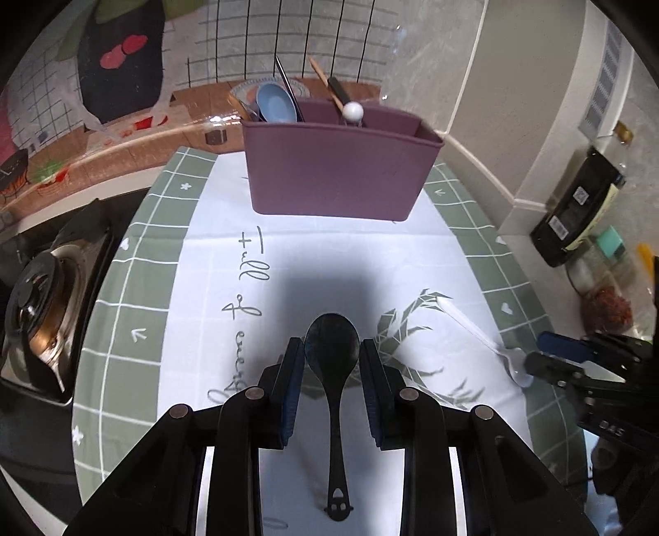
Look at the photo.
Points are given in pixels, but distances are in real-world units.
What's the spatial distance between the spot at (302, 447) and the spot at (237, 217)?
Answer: approx 8.8 in
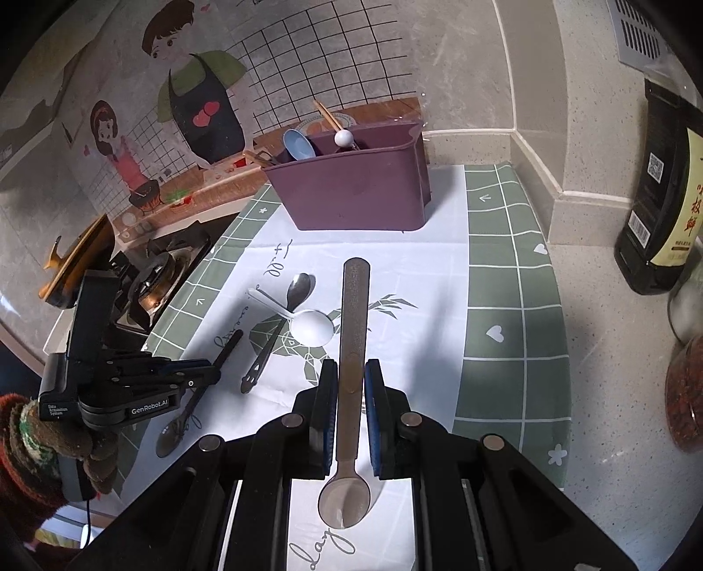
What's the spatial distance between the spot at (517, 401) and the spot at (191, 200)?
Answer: approx 29.4 in
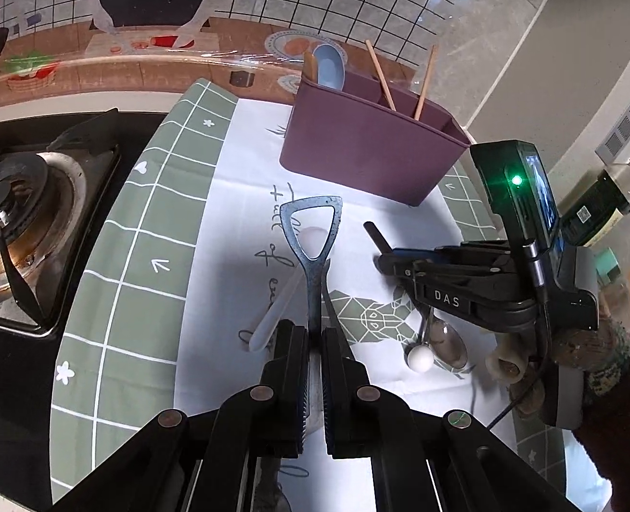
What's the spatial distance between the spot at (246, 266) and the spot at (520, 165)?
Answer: approx 7.9 in
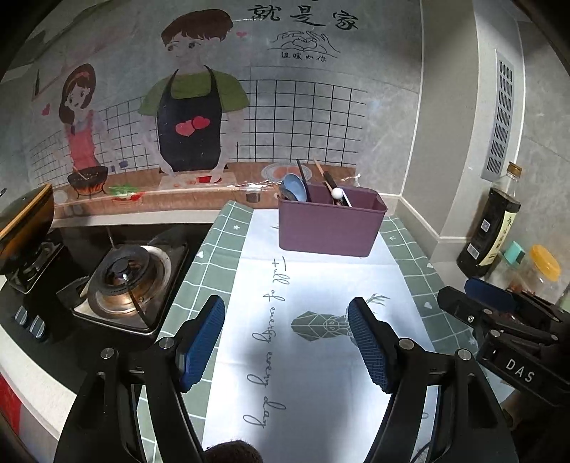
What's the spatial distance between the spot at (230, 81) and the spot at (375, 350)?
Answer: approx 19.8 in
